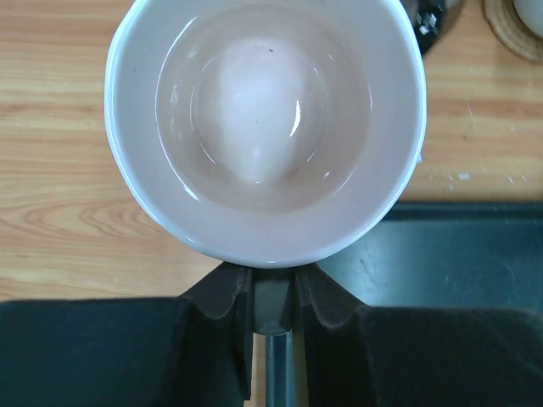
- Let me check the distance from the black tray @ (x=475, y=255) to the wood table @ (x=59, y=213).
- about 32.5 cm
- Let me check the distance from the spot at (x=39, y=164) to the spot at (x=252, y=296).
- about 24.0 cm
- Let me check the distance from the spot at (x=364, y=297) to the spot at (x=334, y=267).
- about 3.3 cm
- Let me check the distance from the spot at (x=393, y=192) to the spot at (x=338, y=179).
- about 2.5 cm
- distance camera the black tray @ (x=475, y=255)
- about 25.9 cm
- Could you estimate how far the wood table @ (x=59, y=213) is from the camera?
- about 25.1 cm
